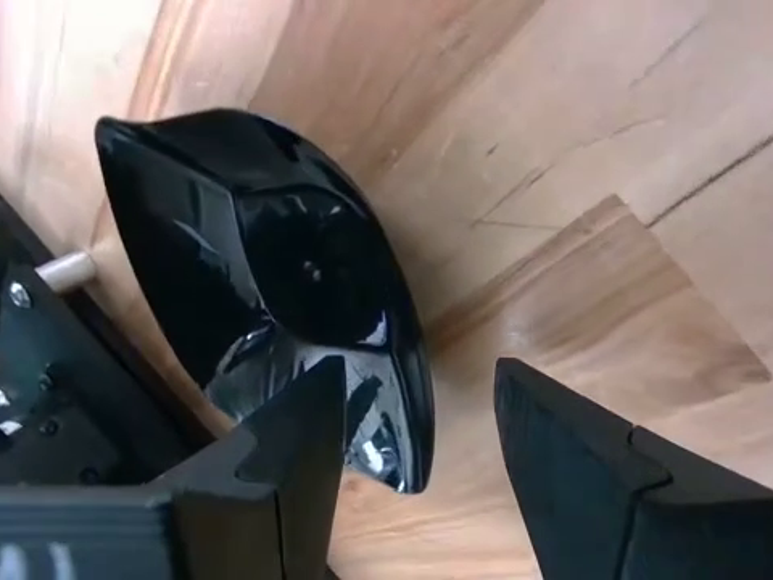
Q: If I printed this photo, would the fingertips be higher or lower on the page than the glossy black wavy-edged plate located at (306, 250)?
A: lower
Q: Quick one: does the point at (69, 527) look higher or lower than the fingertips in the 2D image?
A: lower
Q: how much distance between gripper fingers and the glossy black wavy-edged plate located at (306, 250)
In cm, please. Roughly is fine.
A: 4
